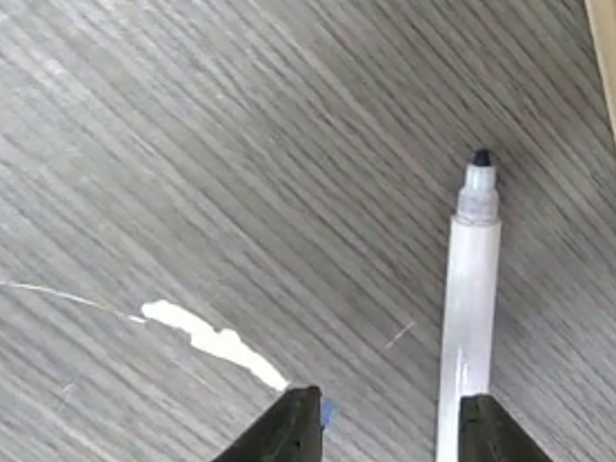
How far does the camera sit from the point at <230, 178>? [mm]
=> Looks like 160 mm.
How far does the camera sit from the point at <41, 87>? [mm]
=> Looks like 156 mm.
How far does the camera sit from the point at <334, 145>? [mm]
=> Looks like 158 mm.
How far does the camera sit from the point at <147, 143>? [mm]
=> Looks like 158 mm.
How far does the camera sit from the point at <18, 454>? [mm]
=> Looks like 180 mm.
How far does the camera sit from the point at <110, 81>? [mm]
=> Looks like 155 mm.
